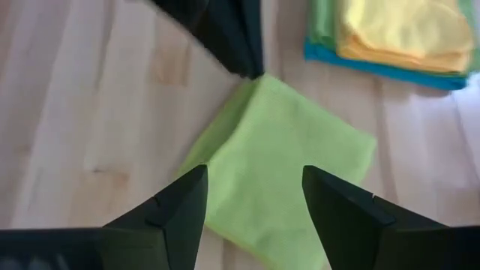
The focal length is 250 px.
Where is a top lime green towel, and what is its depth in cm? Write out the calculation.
Position in the image: (272, 133)
Edge pixels: (235, 243), (318, 107)
Apparent span = sqrt((318 - 235)^2 + (243 - 107)^2) = 159 px
True span: about 16.3 cm
Depth = focal length * true span / apparent span = 250 * 16.3 / 159 = 25.6 cm
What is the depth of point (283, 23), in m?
0.290
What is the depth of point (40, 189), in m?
0.212
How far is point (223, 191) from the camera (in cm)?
23.0
